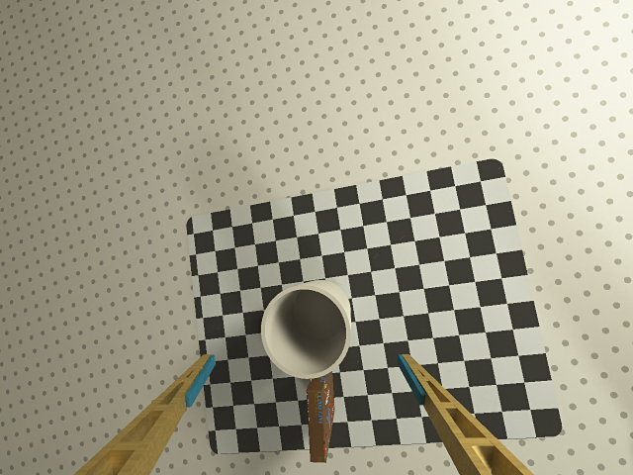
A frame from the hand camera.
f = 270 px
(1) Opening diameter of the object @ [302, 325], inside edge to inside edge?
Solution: 5.8 cm
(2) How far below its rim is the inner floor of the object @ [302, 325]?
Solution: 7.3 cm
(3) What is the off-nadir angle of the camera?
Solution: 10°
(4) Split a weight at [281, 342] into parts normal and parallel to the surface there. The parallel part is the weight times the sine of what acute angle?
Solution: 88°
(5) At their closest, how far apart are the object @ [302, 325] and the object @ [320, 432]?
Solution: 1.3 cm
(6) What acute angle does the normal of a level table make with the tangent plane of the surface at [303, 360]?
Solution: 2°
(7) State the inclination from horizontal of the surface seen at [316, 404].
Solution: 1°
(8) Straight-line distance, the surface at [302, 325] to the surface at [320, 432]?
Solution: 9.0 cm
